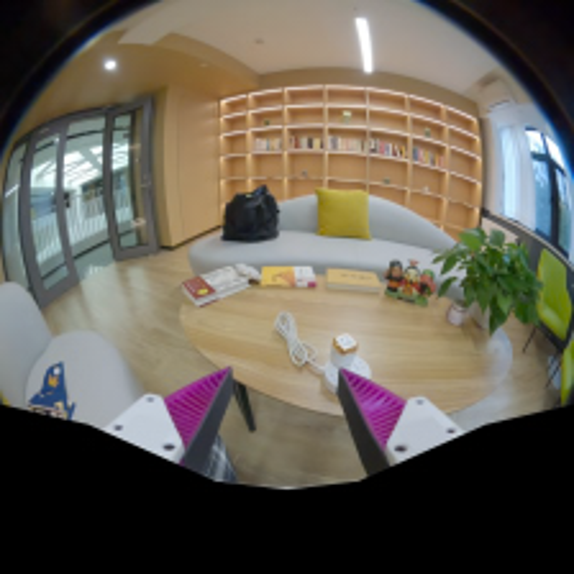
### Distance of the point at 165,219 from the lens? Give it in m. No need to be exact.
2.2 m

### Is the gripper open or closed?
The gripper is open, with its two jaws held apart.

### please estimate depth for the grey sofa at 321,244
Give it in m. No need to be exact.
1.4 m

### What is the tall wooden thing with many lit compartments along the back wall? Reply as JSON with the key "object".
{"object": "bookshelf"}

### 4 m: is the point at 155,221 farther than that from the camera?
nope

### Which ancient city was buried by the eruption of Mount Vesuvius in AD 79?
Pompeii was buried by the eruption of Mount Vesuvius in AD 79.

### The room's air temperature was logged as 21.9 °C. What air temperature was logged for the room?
21.9 °C

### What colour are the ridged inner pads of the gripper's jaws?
Magenta pink

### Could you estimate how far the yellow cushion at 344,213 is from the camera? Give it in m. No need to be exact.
1.5 m

